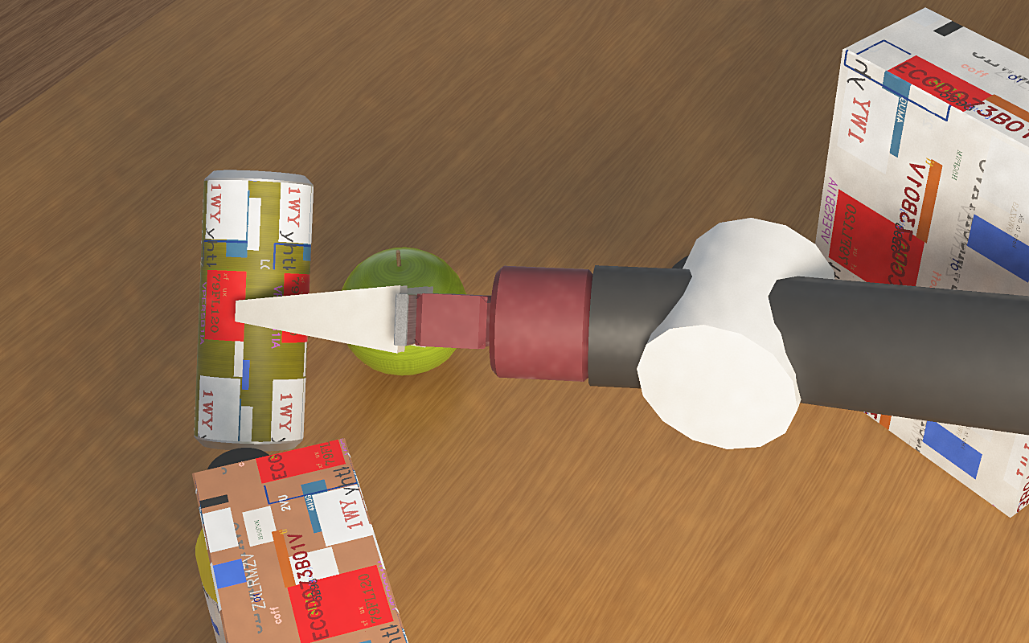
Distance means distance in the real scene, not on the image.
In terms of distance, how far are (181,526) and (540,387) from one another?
0.724 feet

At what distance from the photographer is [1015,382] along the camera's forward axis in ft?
2.02

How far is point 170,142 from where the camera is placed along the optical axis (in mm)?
1088

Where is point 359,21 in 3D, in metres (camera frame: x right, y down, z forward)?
(-0.123, -0.238, 1.207)

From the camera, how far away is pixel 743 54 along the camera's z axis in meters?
1.16

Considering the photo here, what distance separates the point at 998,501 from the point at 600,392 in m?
0.23

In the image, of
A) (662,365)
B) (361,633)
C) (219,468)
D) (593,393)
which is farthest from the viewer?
(593,393)

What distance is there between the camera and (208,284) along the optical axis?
2.396ft

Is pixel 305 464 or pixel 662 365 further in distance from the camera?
pixel 662 365

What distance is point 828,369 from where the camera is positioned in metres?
0.67

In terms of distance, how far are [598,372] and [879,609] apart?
19.8 cm

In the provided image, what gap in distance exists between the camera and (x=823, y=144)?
1.07m

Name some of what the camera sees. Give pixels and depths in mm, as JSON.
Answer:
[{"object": "can", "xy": [248, 267], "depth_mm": 722}]

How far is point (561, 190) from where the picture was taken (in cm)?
103.6

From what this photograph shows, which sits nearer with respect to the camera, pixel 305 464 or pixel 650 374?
pixel 305 464

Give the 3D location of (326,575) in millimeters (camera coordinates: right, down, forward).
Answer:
(-65, 88, 526)

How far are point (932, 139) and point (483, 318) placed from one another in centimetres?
23.6

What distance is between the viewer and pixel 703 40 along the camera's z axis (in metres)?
1.18
